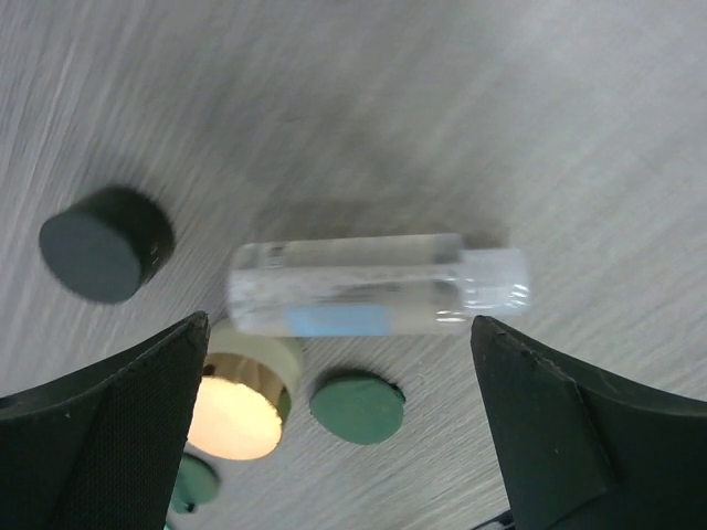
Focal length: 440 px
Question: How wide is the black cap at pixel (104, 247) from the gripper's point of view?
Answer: 5 cm

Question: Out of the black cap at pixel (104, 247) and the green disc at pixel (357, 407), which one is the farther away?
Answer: the green disc

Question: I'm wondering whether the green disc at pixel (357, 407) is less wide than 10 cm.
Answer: yes

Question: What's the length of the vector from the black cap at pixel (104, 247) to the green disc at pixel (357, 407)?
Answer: 15 cm

